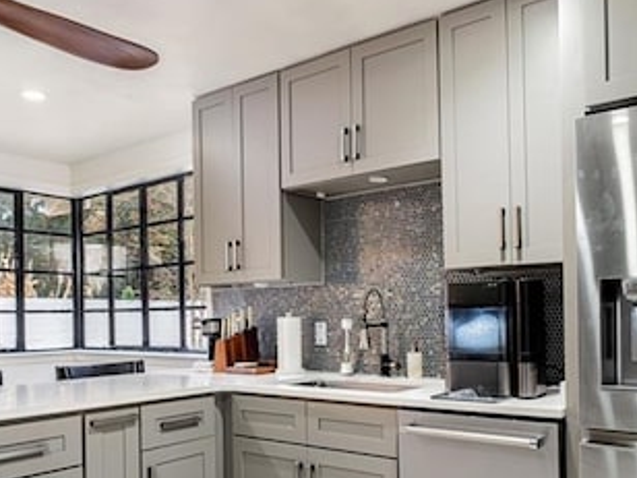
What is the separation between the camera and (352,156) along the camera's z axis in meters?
2.90

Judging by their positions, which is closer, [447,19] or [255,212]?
[447,19]

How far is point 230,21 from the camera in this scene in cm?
287

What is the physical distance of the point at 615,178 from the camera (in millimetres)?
1725

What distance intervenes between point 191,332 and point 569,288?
3.32 metres

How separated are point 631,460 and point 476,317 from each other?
2.61 ft

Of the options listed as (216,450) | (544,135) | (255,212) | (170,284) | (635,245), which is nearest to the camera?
(635,245)

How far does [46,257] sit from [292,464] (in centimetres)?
391

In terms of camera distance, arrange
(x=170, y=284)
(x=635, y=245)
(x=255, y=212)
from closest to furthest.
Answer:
(x=635, y=245) → (x=255, y=212) → (x=170, y=284)

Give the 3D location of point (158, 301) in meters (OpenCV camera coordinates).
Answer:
(-1.25, 0.52, 4.91)

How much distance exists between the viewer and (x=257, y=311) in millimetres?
3857

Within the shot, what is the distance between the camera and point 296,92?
324cm

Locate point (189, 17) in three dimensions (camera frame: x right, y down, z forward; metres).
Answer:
(-0.54, -0.95, 2.85)

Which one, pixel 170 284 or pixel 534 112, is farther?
pixel 170 284

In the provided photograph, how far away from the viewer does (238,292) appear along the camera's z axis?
4.00 metres

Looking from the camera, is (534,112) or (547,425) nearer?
(547,425)

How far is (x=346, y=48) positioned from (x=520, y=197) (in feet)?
4.05

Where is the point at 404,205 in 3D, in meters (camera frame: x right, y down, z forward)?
(0.46, -0.16, 3.13)

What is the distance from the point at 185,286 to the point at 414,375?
2.35 m

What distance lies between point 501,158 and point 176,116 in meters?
2.62

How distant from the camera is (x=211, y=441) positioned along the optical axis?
9.44ft

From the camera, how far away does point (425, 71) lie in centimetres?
268

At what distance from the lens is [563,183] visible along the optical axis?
1925 millimetres
